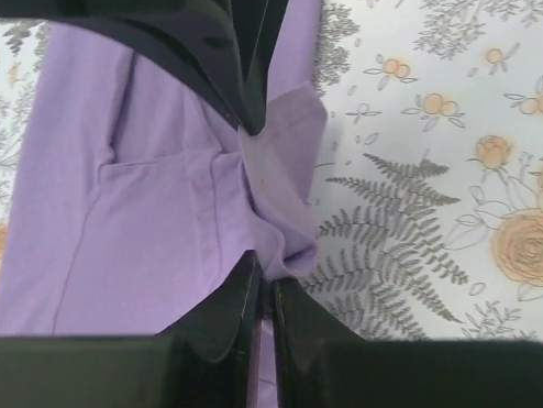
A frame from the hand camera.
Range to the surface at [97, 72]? About 35.2cm from the camera.
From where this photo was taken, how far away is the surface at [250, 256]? Depth: 13.4cm.
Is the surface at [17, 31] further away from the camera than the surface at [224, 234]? Yes.
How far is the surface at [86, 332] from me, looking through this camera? 31.4cm or so.
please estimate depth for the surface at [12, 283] The surface at [12, 283] sits about 34.0cm away.
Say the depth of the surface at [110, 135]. 32.5cm.
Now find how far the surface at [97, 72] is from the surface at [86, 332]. Just about 20.6cm.
